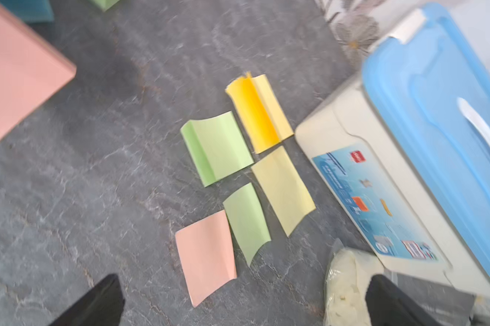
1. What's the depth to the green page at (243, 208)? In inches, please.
It's about 12.9 in away.
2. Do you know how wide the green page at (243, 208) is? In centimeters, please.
4.7 cm, roughly.
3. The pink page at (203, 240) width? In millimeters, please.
Looks like 63 mm.
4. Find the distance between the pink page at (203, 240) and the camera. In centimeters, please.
The camera is 29.6 cm from the pink page at (203, 240).
